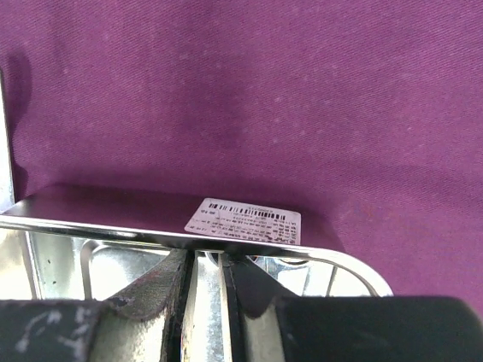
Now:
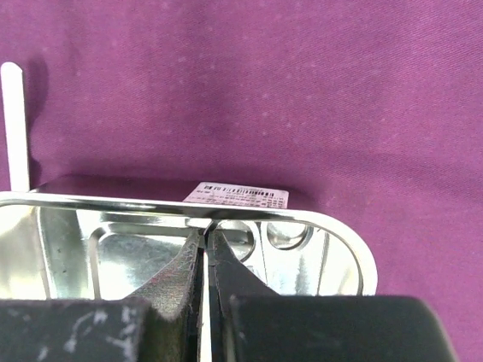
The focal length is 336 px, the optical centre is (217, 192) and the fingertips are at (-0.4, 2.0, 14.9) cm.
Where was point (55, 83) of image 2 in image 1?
[39, 81]
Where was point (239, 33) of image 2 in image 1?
[250, 28]
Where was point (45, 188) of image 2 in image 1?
[32, 202]
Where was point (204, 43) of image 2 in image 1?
[209, 38]
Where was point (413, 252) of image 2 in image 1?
[431, 269]
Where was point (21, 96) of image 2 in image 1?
[0, 100]
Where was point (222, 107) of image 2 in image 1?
[229, 111]
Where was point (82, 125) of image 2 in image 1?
[71, 128]
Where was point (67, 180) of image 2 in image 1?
[56, 192]
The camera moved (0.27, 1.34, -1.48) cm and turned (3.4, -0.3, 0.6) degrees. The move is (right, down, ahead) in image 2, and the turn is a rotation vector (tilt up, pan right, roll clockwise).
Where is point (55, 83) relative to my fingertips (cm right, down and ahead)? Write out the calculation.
Same point in image 1: (39, 81)
Lens distortion: small
With the camera's turn undone = (39, 81) rotated by (-3.4, 0.3, -0.6) degrees = (43, 105)
Shift in y = 105 - 83 = 22 px
Pixels from centre = 105 - 192 = -87 px
Depth = (focal length * move down - pixels from centre * move ahead) / shift = (336 * 1.34 - (-87) * (-1.48)) / 22 = (450.24 - 128.76) / 22 = 321.48 / 22 = 14.6 cm
Right of the camera = (x - centre x) * depth / focal length = (55 - 217) * 14.6 / 336 = -7.0 cm
Down from the camera = (y - centre y) * depth / focal length = (83 - 192) * 14.6 / 336 = -4.7 cm
Offset = (right, down, depth) - fingertips = (-7.0, -4.7, 14.6) - (-0.4, 2.0, 14.9) = (-6.6, -6.7, -0.3) cm
Between the fingers? no
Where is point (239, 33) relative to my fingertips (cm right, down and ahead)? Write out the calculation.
Same point in image 1: (250, 28)
Lens distortion: small
With the camera's turn undone = (250, 28) rotated by (-3.4, 0.3, -0.6) degrees = (249, 52)
Shift in y = 52 - 33 = 19 px
Pixels from centre = 52 - 192 = -140 px
Depth = (focal length * move down - pixels from centre * move ahead) / shift = (336 * 1.34 - (-140) * (-1.48)) / 19 = (450.24 - 207.2) / 19 = 243.04 / 19 = 12.8 cm
Right of the camera = (x - centre x) * depth / focal length = (239 - 217) * 12.8 / 336 = 0.8 cm
Down from the camera = (y - centre y) * depth / focal length = (33 - 192) * 12.8 / 336 = -6.1 cm
Offset = (right, down, depth) - fingertips = (0.8, -6.1, 12.8) - (-0.4, 2.0, 14.9) = (1.2, -8.1, -2.1) cm
Between the fingers? no
